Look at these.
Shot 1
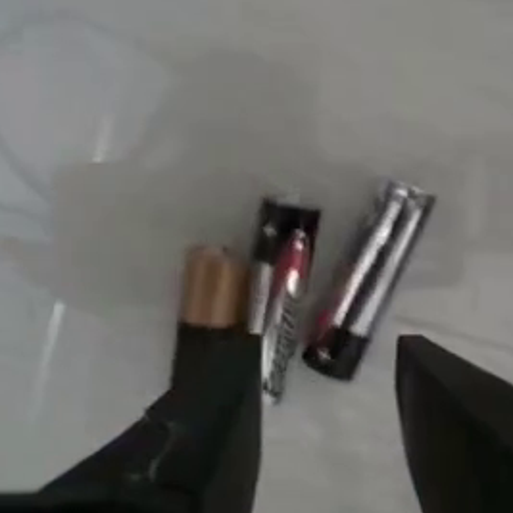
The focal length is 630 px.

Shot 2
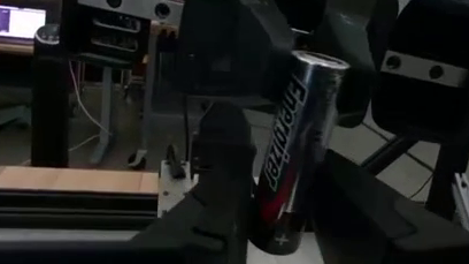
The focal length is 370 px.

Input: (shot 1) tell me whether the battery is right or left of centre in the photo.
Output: Right
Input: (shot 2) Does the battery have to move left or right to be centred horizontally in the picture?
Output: Left
